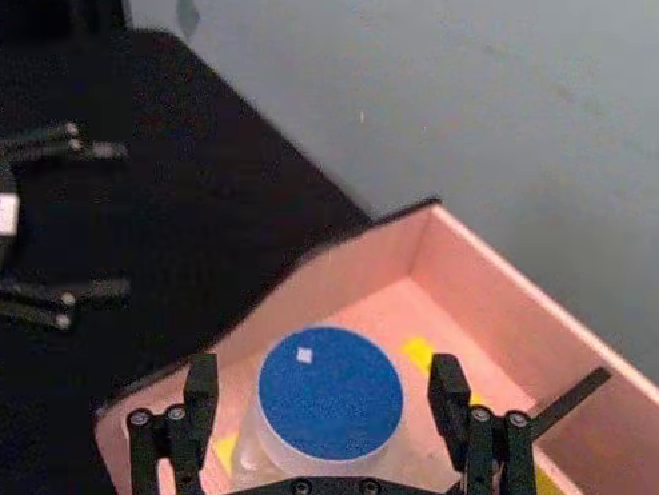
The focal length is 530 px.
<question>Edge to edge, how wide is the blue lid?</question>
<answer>5.1 centimetres</answer>
